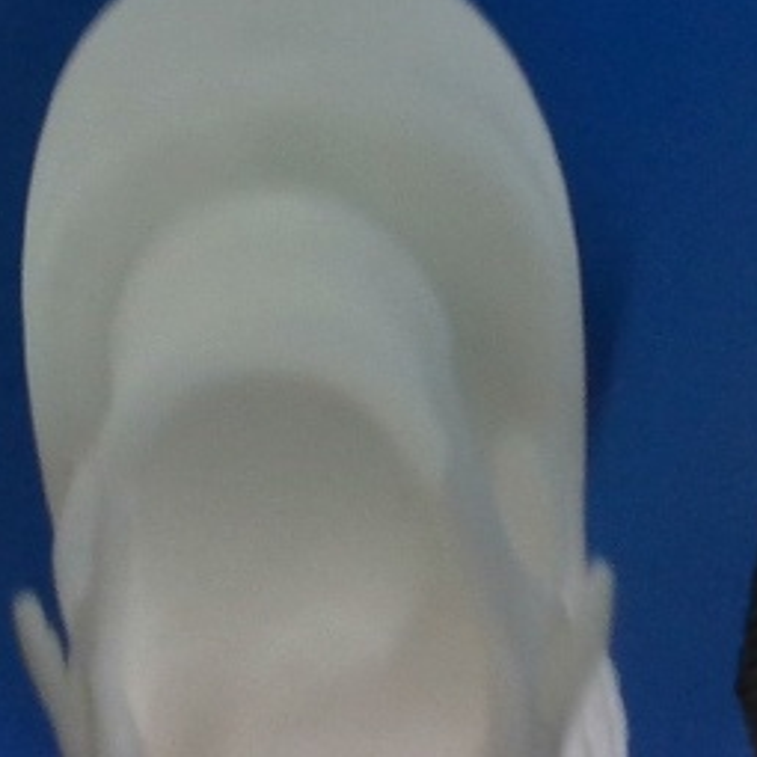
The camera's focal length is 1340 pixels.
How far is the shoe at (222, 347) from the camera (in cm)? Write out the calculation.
True size ≈ 5.9 cm
Opposite edges: (25, 347), (580, 347)
Size in pixels = 580 - 25 = 555 px
Distance = focal length × true size / size in pixels = 1340 × 5.9 / 555 = 14.2 cm
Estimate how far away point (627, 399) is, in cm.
14.5
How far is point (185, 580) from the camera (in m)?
0.13
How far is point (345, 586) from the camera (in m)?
0.13
